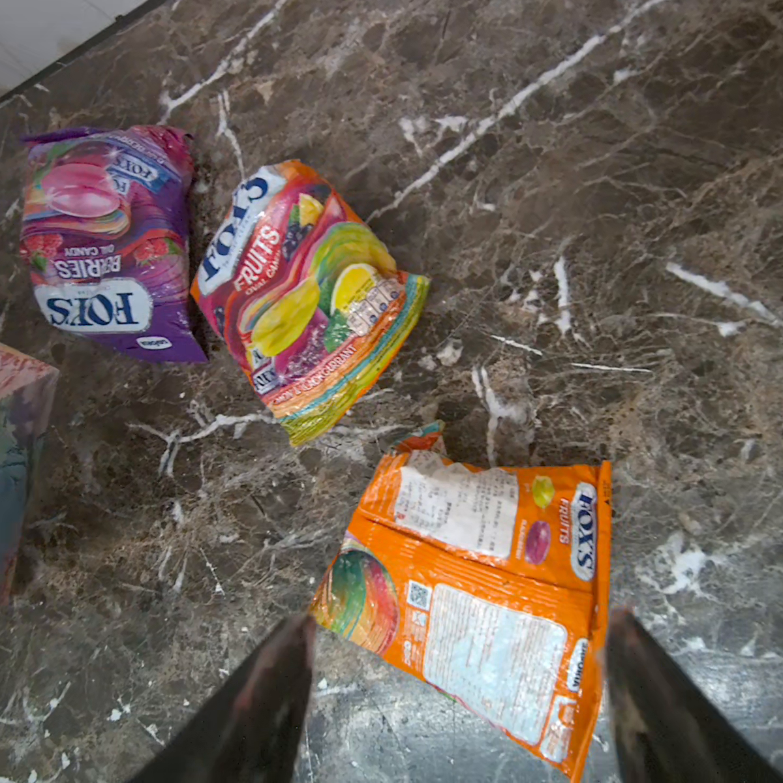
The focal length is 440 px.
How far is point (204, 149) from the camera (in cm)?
32.0
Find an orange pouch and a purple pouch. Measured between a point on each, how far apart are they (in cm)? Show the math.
Orange pouch: pixel (468, 575), depth ≈ 20.0 cm
Purple pouch: pixel (102, 248), depth ≈ 29.5 cm
Difference across the image ≈ 29.6 cm
Depth difference = 29.5 - 20.0 = 9.5 cm
Distance = √(difference across the image² + depth difference²) = √(29.6² + 9.5²) = 31.1 cm
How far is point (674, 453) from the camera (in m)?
0.222
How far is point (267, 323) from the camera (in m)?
0.248
